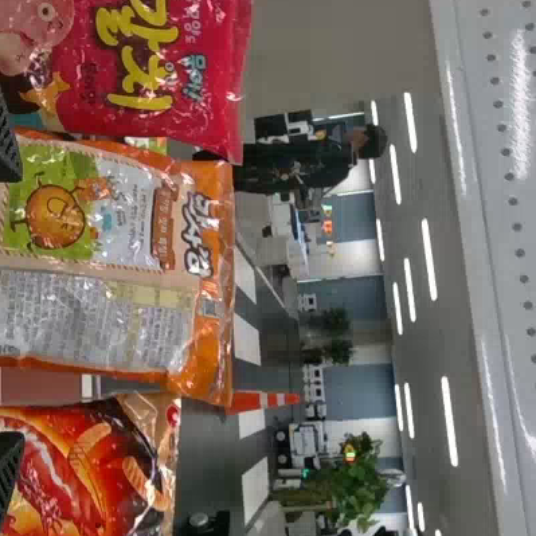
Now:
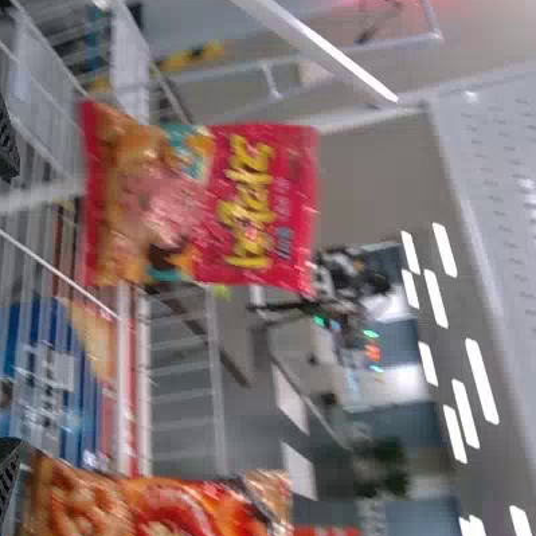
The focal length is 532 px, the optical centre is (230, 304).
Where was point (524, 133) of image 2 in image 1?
out of view
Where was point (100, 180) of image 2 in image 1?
out of view
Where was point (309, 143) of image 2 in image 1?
out of view
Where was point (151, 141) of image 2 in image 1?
out of view
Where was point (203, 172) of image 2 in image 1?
out of view
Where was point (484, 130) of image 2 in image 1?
out of view
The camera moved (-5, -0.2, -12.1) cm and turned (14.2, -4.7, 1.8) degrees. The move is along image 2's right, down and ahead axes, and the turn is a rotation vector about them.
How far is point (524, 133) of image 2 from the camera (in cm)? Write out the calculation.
In image 1: out of view, so can't triangulate
Depth by eye ≈ 48.8 cm
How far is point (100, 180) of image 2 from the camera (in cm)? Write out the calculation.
In image 1: out of view, so can't triangulate
Depth by eye ≈ 48.5 cm
